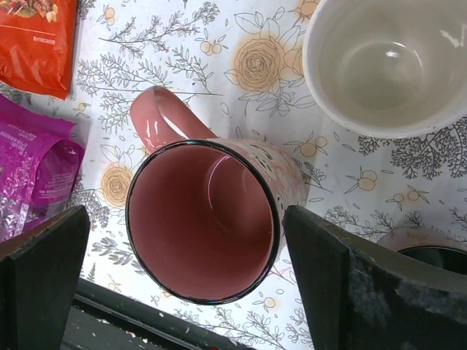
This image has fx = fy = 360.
If the pink mug at (214, 189) is struck on the side facing away from the white mug at (408, 43), which way does it get knocked from the camera's view, left or right?
A) left
B) right
B
Does nudging the white mug at (408, 43) on its left side, as the camera sees it, move it closer or farther, relative to the pink mug at (214, 189)?
A) farther
B) closer
A
